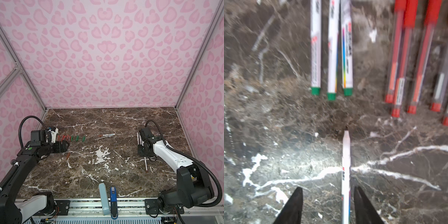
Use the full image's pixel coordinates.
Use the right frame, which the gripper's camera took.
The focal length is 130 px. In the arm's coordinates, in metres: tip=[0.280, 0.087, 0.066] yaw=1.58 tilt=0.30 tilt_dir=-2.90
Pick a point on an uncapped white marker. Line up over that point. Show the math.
Uncapped white marker: at (345, 171)
Where the gripper would land: (329, 148)
Offset right in the image ≈ 0.020 m
Offset up in the image ≈ -0.026 m
Image right, in the arm's axes = (cos(yaw), sin(yaw)) = (cos(1.58), sin(1.58)) = (-0.009, 1.000)
Image up, in the arm's axes = (-sin(yaw), cos(yaw)) = (-1.000, -0.009)
Move = offset right · image right + offset up · image up = 0.020 · (-0.009, 1.000) + (-0.026) · (-1.000, -0.009) = (0.026, 0.020) m
New position = tip + move = (0.280, 0.087) + (0.026, 0.020) = (0.306, 0.107) m
Length of the move = √(0.026² + 0.020²) = 0.033 m
Lined up before the move (within 0.02 m)? 0.033 ≥ 0.02, so no
